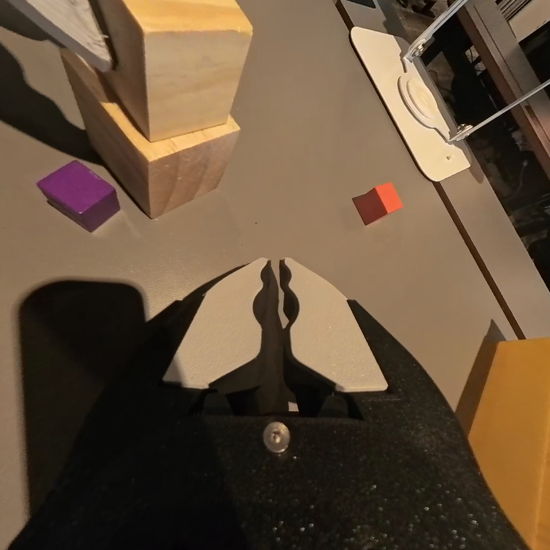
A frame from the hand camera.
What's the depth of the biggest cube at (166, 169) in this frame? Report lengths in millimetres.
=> 103
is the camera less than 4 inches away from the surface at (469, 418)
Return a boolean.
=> false
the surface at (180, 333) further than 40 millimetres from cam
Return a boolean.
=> true
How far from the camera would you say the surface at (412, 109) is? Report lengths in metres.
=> 0.305
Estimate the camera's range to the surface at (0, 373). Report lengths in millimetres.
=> 94
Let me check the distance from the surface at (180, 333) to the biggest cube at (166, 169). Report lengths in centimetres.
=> 7.4
